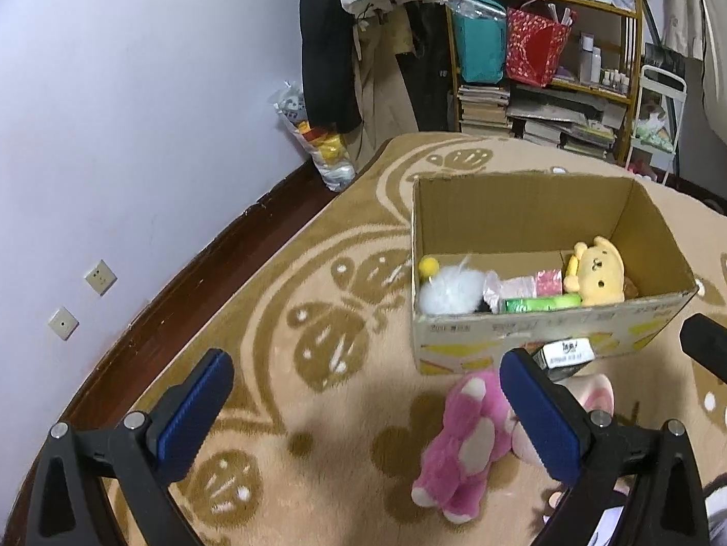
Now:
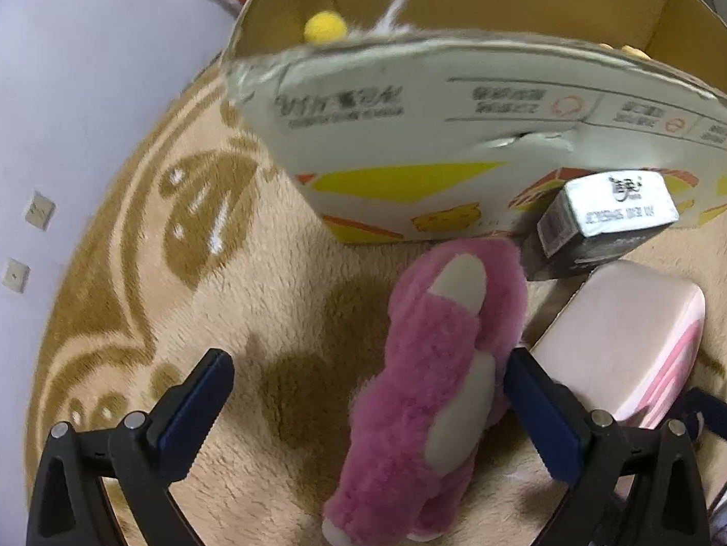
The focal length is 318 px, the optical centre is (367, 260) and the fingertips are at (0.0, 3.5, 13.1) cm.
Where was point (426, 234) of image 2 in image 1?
[465, 370]
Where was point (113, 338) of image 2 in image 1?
[239, 413]
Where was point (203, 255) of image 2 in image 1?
[327, 371]
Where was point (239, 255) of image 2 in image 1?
[358, 374]
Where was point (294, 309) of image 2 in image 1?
[394, 405]
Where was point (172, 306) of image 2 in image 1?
[300, 399]
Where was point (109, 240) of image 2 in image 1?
[238, 346]
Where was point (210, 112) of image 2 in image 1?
[322, 272]
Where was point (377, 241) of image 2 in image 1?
[440, 372]
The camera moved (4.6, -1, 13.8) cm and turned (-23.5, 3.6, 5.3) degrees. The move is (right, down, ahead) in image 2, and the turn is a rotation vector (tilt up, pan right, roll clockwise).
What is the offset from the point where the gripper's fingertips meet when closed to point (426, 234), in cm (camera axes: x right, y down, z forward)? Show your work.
Match in image 1: (465, 370)
Lens distortion: too large to triangulate
Depth by eye: about 13.9 cm
Right of the camera = (x - centre x) * depth / focal length = (426 - 367) * 13.9 / 318 = 2.6 cm
Down from the camera = (y - centre y) * depth / focal length = (234 - 260) * 13.9 / 318 = -1.1 cm
From the fingertips = (right, down, depth) - fingertips = (2.6, -1.1, 13.9) - (0.0, 3.5, 13.1) = (2.6, -4.6, 0.8) cm
Between the fingers? no
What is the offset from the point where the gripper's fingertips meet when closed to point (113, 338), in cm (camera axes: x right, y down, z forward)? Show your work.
Match in image 1: (239, 413)
Lens distortion: too large to triangulate
Depth by eye: about 16.9 cm
Right of the camera: about -18.3 cm
Down from the camera: about 5.6 cm
From the fingertips = (right, down, depth) - fingertips = (-18.3, 5.6, 16.9) - (0.0, 3.5, 13.1) = (-18.3, 2.1, 3.8) cm
Between the fingers? no
